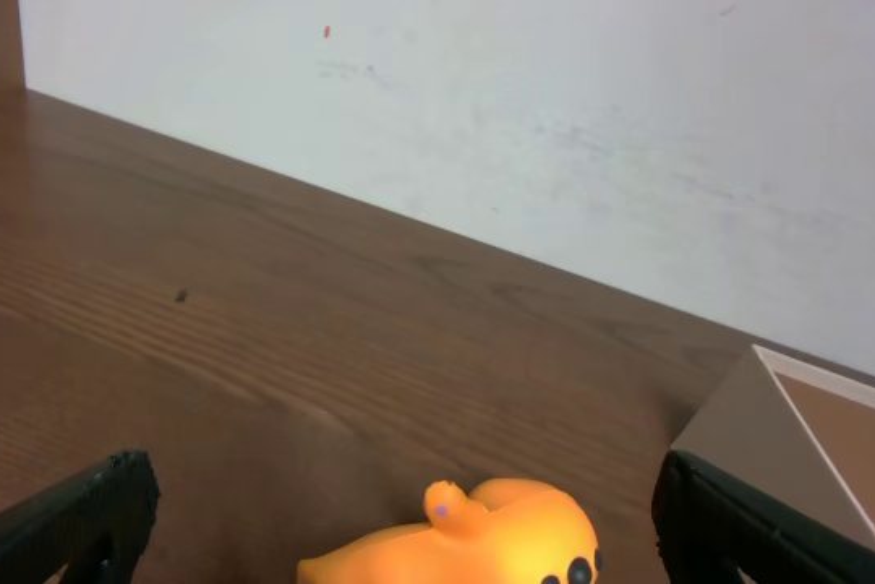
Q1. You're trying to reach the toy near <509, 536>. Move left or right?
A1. Should be right.

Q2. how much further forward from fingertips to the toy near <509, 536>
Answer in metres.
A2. It's 0.076 m.

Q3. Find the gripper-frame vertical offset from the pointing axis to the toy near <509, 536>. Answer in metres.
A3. Go 0.108 m down.

